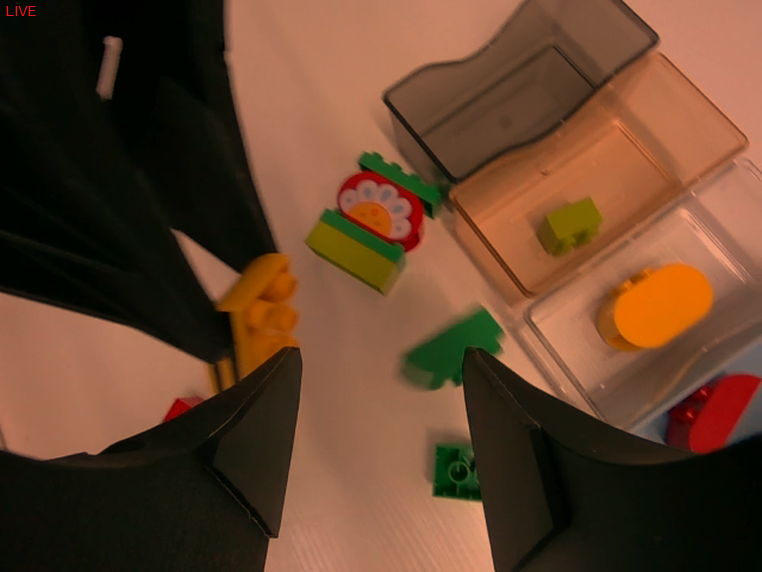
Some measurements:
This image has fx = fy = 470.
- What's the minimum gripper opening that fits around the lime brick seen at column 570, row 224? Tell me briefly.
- Somewhere near 44 mm.
